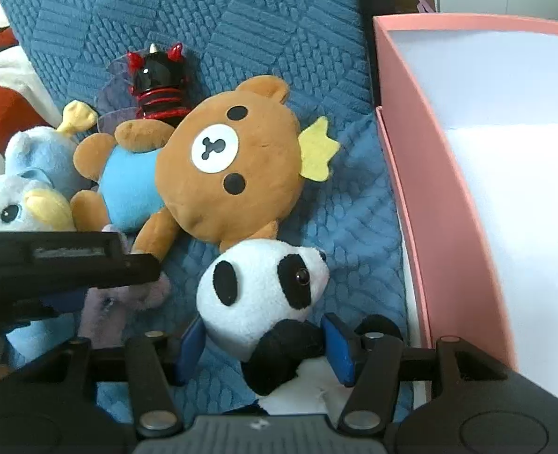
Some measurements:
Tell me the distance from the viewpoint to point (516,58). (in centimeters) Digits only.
21.7
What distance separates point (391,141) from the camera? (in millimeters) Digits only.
255
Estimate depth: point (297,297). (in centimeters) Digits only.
13.0
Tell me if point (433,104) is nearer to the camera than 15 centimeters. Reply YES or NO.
NO
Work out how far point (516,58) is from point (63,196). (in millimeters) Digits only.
406
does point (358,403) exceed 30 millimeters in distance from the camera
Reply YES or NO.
YES
